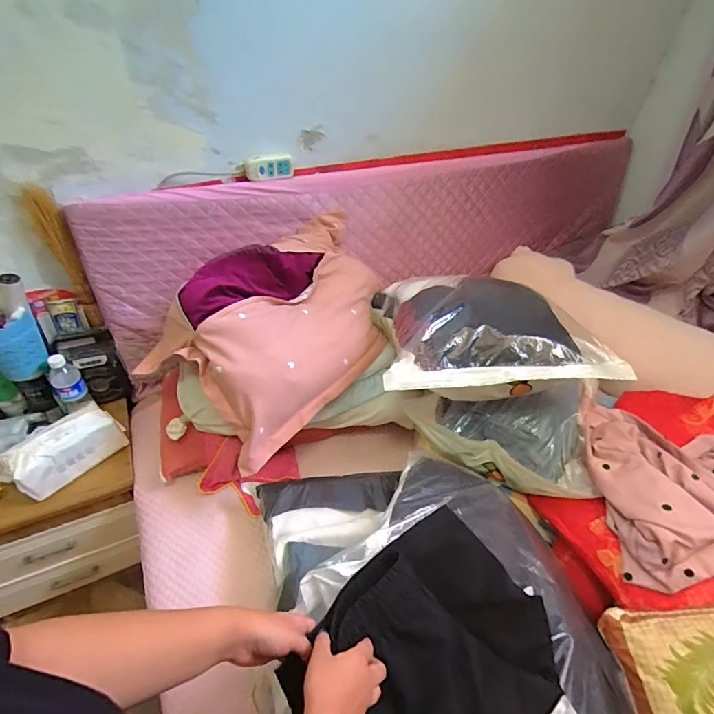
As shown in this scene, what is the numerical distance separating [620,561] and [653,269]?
88.1 cm

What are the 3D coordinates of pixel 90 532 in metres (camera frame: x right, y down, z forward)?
(-0.663, 0.437, 1.035)

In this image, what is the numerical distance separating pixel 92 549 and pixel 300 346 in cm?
78.5

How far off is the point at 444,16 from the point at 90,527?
1498 millimetres

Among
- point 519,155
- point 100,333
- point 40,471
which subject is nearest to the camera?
point 40,471

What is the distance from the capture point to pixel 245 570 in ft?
2.774

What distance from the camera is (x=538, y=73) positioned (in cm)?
132.5

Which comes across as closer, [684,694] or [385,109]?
[684,694]

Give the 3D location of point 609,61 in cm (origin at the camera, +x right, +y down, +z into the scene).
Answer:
(82.2, -96.4, 135.7)

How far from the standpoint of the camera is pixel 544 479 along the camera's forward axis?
33.14 inches

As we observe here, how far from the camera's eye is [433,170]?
1196 millimetres

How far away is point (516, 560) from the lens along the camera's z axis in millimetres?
670

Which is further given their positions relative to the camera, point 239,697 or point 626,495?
point 626,495

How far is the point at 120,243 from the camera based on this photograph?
959mm

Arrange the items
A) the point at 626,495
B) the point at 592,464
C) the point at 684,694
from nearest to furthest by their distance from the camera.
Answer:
the point at 684,694, the point at 626,495, the point at 592,464

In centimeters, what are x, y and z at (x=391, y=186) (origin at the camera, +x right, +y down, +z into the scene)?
(9.4, -46.9, 114.6)

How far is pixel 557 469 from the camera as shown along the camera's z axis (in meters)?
0.848

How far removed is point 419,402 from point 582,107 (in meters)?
1.281

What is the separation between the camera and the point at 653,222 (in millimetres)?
1236

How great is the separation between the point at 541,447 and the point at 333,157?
0.955m

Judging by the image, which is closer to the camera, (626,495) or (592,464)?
(626,495)

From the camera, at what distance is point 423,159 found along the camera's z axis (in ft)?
4.000

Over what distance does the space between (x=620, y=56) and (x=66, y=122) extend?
161.5cm
